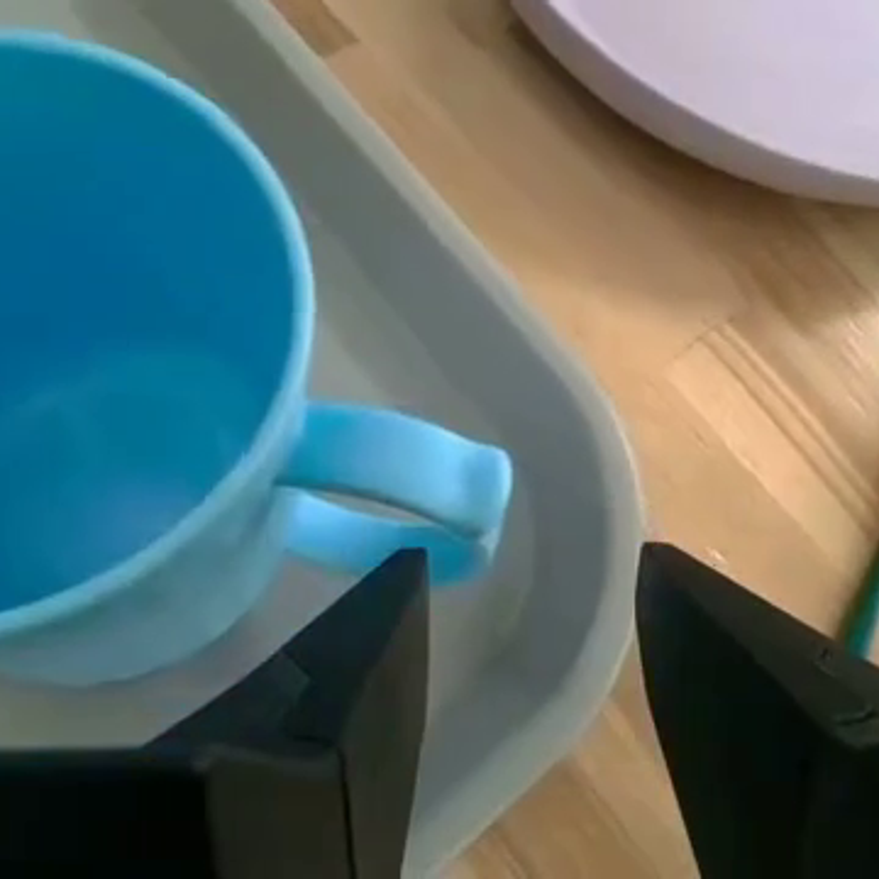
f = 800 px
What advance is still needed to bring the fingertips level with the tray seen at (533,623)?
(A) 6.4 cm (B) 2.7 cm (C) 10.0 cm (D) 4.2 cm
(A)
to point at the tray how must the gripper move in left right and up down
(A) right: 0.8 cm; up: 5.0 cm (B) right: 0.8 cm; down: 5.0 cm
(B)
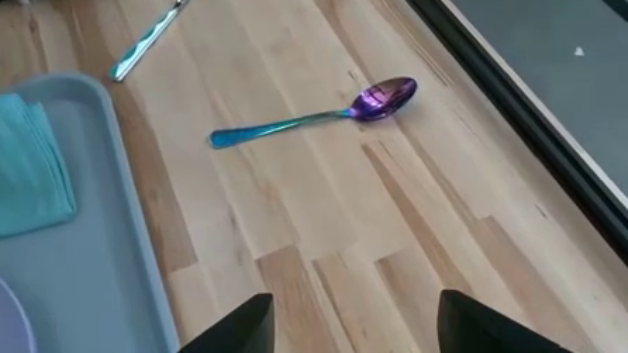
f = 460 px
What advance is still needed to bring the fingertips level with the spoon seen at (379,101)?
(A) 35.5 cm (B) 70.3 cm
(A)
to point at the spoon how must the gripper move in left right and up down
(A) right: 5.3 cm; up: 1.9 cm (B) left: 5.3 cm; up: 1.9 cm
(A)
